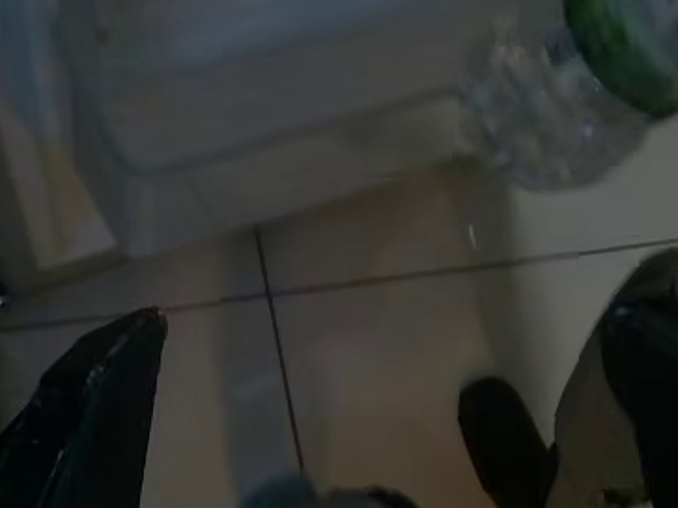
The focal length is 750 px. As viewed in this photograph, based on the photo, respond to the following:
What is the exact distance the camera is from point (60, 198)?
429 millimetres

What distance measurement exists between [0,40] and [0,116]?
0.064 meters

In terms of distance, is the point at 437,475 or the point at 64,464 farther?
the point at 437,475

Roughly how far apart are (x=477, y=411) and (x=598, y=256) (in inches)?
8.74

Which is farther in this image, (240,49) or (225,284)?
(225,284)

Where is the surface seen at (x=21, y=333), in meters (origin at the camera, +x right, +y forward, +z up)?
(-0.255, 0.596, -0.064)

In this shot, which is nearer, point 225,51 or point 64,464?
point 64,464

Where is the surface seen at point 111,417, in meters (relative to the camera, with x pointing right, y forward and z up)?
(-0.026, 0.085, -0.019)

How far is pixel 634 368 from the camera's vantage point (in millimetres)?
99

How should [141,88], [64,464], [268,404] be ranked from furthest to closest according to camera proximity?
1. [268,404]
2. [141,88]
3. [64,464]

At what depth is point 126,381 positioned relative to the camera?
9.2 centimetres

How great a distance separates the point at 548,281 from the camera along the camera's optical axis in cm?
74.5

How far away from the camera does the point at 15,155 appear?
353 mm

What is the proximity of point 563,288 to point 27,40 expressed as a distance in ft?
1.992

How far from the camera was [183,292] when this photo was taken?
2.124 feet

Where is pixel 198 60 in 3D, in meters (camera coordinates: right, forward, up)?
(-0.066, 0.354, 0.091)

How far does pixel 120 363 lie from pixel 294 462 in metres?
0.561

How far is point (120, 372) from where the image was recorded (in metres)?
0.091

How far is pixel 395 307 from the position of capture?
2.283 feet

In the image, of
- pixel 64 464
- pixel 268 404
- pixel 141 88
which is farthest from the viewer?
pixel 268 404

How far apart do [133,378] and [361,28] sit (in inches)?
12.74

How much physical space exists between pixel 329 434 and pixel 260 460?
6.4 centimetres

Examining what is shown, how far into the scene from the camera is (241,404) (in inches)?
24.82
